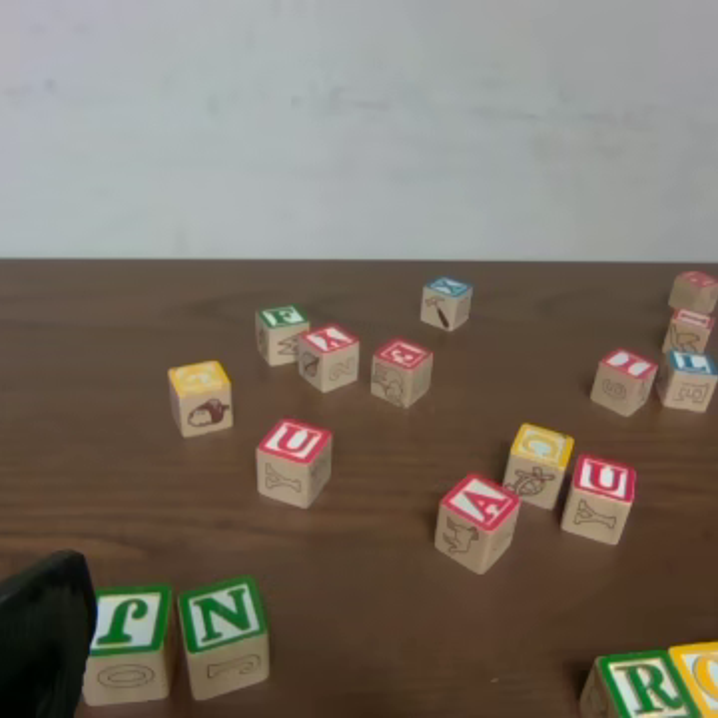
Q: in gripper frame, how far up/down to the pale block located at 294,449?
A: Down by 11.4 cm
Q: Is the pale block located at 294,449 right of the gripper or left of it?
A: Left
